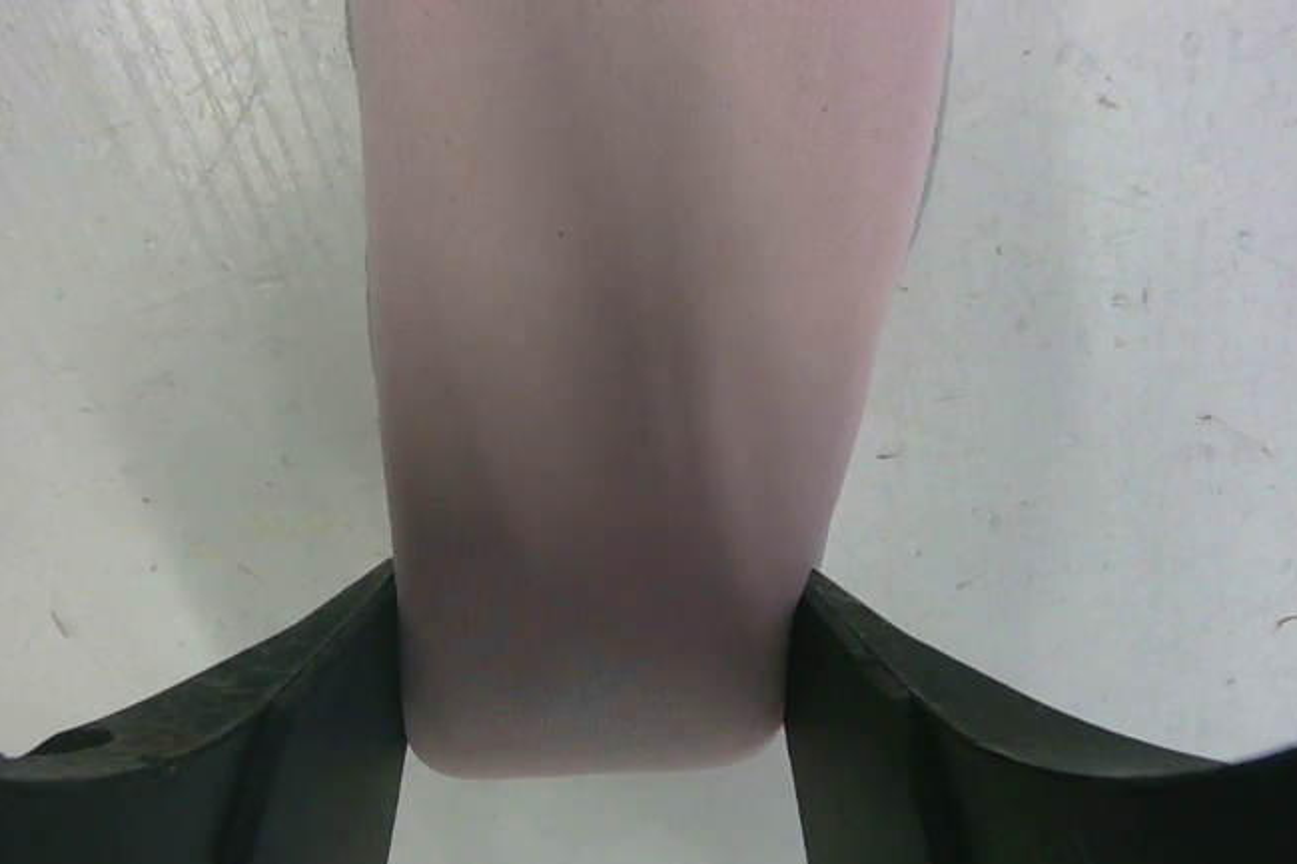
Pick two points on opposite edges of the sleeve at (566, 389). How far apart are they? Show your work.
Real span ≈ 6.6 cm
Edge pixels: (378, 389), (866, 389)
Apparent span = 866 − 378 = 488 px
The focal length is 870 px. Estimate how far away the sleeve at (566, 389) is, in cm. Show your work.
Distance = focal length × real span ÷ apparent span = 870 × 6.6 ÷ 488 = 11.8 cm
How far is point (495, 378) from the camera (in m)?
0.111
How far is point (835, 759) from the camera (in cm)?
11.0
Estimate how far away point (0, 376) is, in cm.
14.6
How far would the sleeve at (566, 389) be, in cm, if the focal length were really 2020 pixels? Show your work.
Distance = focal length × real span ÷ apparent span = 2020 × 6.6 ÷ 488 = 27.3 cm
